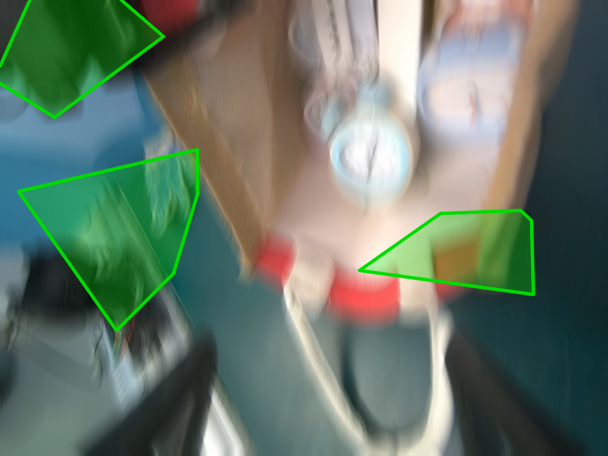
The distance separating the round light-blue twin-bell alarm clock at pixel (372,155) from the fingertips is 0.166m.
